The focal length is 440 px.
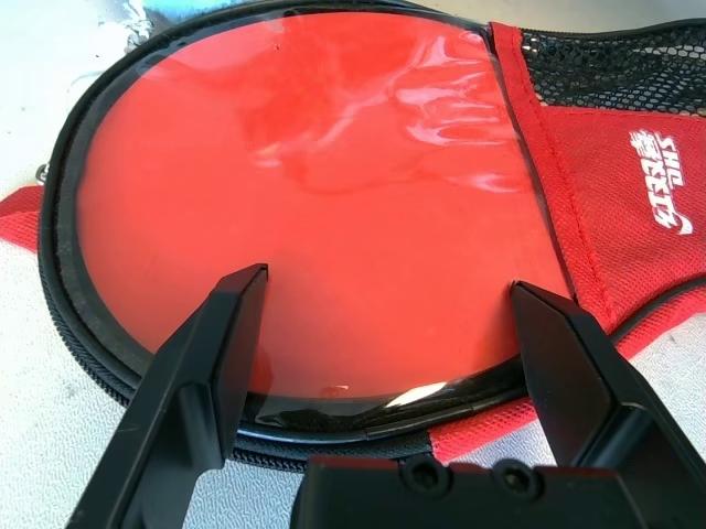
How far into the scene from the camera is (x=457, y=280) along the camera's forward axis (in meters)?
0.12

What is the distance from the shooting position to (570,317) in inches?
3.79

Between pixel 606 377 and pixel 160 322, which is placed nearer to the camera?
pixel 606 377

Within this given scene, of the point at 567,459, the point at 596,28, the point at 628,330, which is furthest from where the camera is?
the point at 596,28

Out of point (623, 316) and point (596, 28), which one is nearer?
point (623, 316)

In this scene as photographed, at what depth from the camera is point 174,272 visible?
4.74 inches

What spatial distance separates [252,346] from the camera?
106 millimetres

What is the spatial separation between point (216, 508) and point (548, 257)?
11.8 cm

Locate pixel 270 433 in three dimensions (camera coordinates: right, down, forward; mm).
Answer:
(-19, 39, 101)

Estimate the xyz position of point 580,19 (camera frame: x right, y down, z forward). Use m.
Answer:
(0.111, -0.121, 0.211)

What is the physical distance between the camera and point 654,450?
7.3 cm

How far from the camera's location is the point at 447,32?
0.17m

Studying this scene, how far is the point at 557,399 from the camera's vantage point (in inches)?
3.75

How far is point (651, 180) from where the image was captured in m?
0.14

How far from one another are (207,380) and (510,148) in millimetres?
125

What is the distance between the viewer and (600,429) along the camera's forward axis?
8.0cm

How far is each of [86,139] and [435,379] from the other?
0.416ft

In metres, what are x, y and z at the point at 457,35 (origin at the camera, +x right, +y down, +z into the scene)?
(0.041, -0.091, 0.171)

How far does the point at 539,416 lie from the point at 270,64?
0.466ft

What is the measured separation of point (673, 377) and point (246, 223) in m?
0.14

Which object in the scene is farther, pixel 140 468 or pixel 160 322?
pixel 160 322

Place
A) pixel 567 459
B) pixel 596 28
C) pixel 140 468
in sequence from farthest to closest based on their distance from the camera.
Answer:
pixel 596 28
pixel 567 459
pixel 140 468

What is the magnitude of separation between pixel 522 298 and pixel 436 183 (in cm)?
4.7
